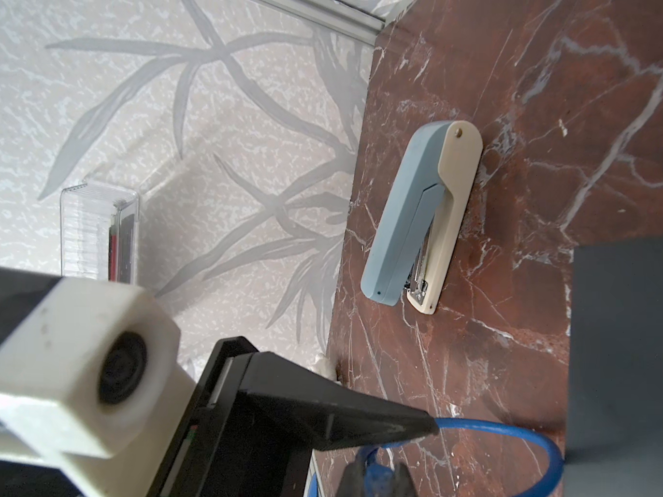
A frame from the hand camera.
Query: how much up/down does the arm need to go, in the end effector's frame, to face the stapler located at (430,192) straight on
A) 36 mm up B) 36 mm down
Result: A
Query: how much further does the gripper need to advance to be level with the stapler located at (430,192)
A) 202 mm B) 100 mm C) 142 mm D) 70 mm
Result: A
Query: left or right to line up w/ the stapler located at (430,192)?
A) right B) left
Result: A
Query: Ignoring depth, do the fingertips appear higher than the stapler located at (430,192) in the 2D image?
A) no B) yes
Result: A
